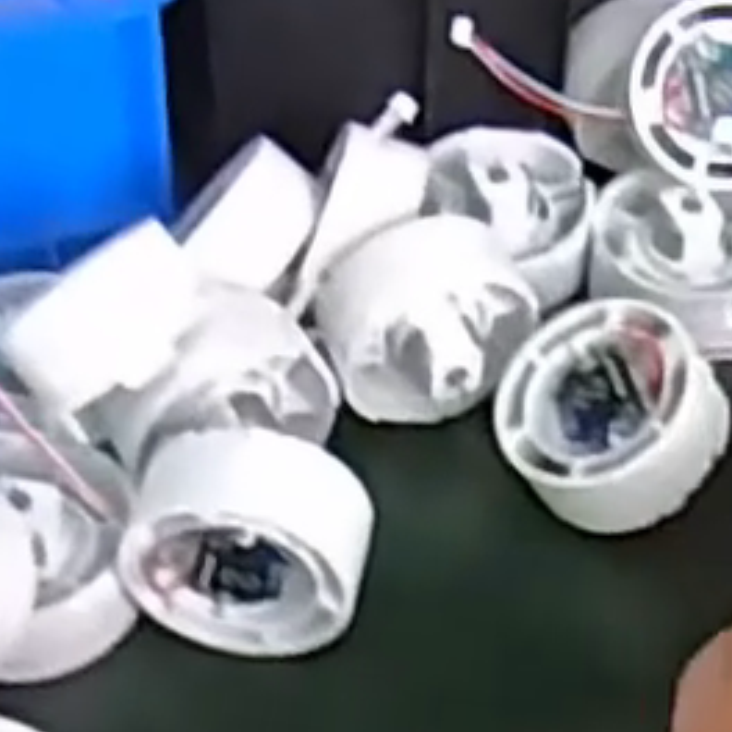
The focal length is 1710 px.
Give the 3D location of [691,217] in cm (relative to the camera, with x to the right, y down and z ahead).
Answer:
(9.2, -4.1, 47.6)

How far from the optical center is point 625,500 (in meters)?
0.420

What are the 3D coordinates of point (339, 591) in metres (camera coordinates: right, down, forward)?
(-0.006, 0.051, 0.397)

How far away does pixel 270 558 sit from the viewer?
39.8 cm

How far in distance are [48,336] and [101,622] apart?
6.8 centimetres

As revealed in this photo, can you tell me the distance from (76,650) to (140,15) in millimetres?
159

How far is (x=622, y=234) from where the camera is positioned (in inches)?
19.25

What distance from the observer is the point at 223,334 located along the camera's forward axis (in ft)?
1.397

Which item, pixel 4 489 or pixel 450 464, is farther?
pixel 450 464

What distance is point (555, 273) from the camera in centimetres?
48.5

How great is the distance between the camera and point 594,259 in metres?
0.486

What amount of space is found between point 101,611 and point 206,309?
75 mm

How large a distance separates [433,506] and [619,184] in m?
0.107

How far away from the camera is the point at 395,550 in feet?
1.569

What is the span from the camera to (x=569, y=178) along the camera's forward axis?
494mm

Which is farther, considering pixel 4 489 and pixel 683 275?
pixel 683 275

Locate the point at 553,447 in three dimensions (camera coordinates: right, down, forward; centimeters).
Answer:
(4.7, 2.0, 43.4)

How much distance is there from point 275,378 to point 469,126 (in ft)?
0.367

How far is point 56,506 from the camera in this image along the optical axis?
1.365ft
